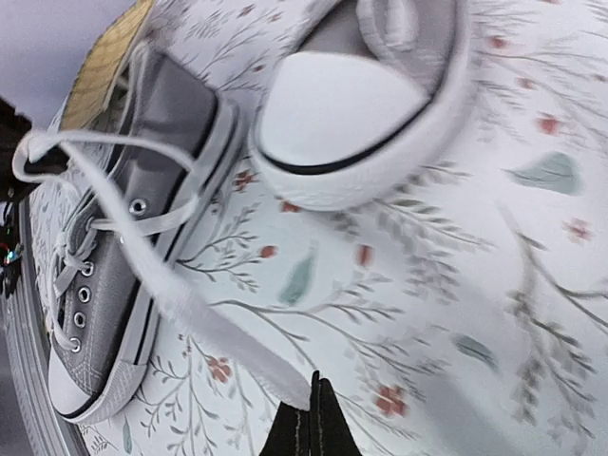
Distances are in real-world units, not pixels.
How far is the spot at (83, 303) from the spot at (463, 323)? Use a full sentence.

The spot at (83, 303) and the spot at (463, 323) are 0.196 m apart.

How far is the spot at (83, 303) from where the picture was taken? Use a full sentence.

The image puts the spot at (83, 303) at a depth of 0.156 m.

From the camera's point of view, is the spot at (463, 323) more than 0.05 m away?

yes

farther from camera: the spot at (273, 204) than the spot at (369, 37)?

yes

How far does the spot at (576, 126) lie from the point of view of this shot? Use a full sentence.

The z-distance from the camera to the spot at (576, 126) is 0.105 m.

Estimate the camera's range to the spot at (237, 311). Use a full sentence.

By my estimate, the spot at (237, 311) is 0.158 m from the camera.

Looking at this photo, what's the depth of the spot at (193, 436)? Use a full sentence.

Looking through the camera, the spot at (193, 436) is about 0.148 m away.

